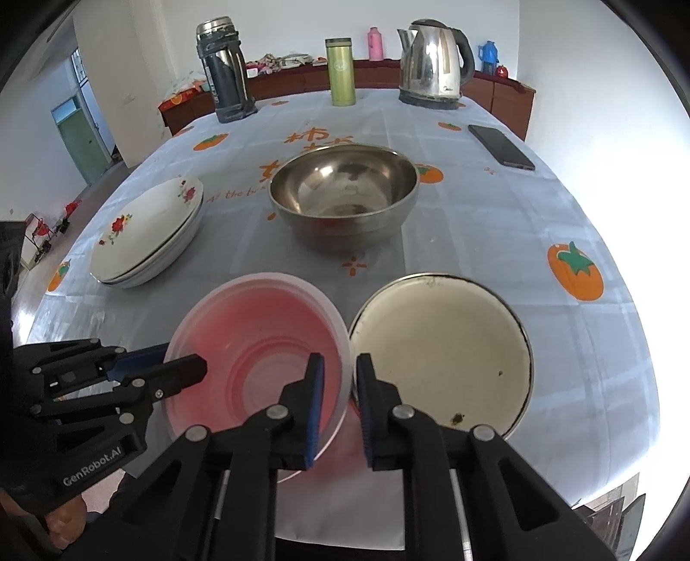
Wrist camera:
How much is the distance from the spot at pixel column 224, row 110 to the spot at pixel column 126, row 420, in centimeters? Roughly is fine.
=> 76 centimeters
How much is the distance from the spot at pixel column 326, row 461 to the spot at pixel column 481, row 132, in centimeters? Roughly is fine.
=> 55 centimeters
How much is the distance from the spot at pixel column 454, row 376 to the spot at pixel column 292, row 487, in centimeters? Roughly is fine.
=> 13 centimeters
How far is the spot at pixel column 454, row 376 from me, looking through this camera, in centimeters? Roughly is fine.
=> 16 centimeters
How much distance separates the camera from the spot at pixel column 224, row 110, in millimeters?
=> 539 millimeters
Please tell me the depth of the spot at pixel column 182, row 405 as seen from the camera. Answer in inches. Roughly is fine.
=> 5 inches
